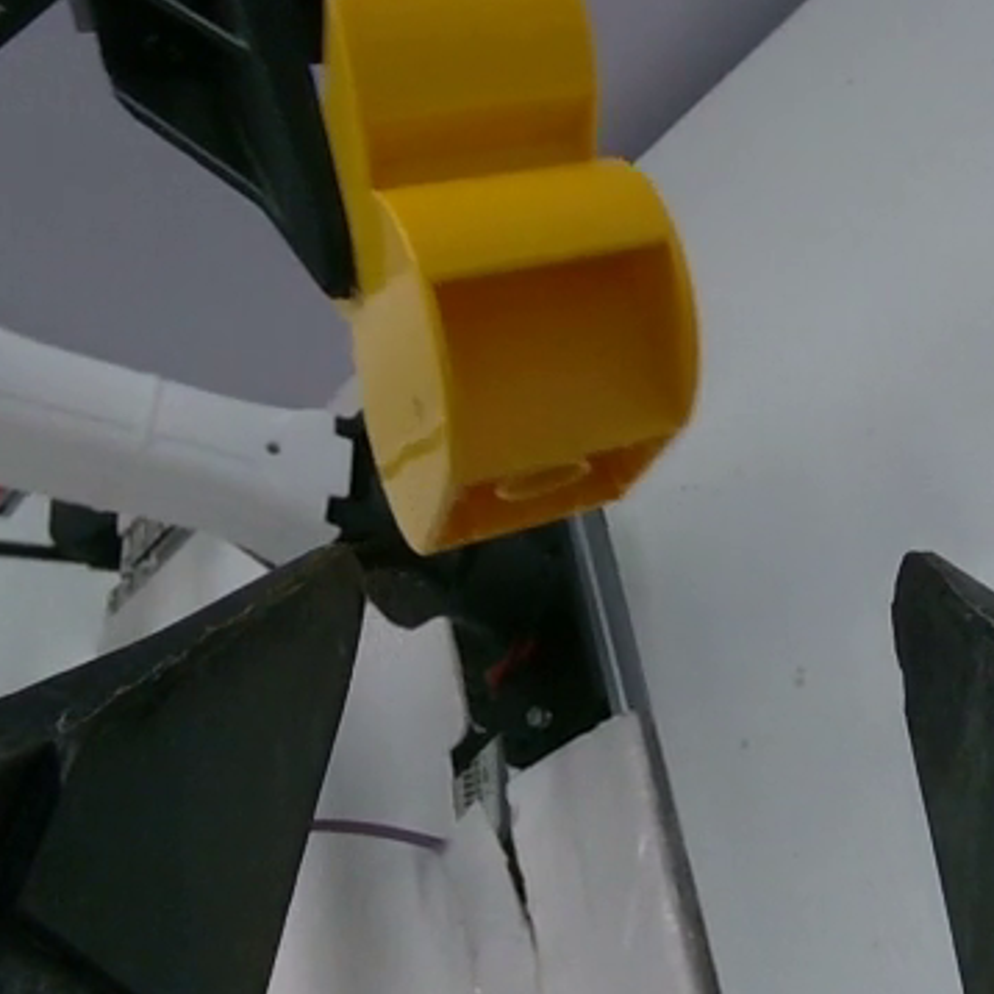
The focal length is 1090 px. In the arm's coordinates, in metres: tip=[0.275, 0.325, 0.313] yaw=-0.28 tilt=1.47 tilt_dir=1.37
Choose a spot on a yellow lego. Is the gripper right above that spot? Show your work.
Yellow lego: at (520, 315)
Spot straight below the gripper: (624, 568)
Offset right in the image ≈ 0.017 m, ignoring height (the point only appears left of the landing spot because of the viewpoint)
Offset up in the image ≈ 0.012 m
Image right, in the arm's axes = (cos(yaw), sin(yaw)) = (cos(-0.28), sin(-0.28)) = (0.961, -0.276)
Image up, in the arm's axes = (-sin(yaw), cos(yaw)) = (0.276, 0.961)
Move = offset right × image right + offset up × image up = 0.017 × (0.961, -0.276) + 0.012 × (0.276, 0.961) = (0.020, 0.007) m
New position = tip + move = (0.275, 0.325) + (0.020, 0.007) = (0.295, 0.332) m
Length of the move = √(0.020² + 0.007²) = 0.021 m
Lined up (within 0.02 m)? 0.021 ≥ 0.02, so no
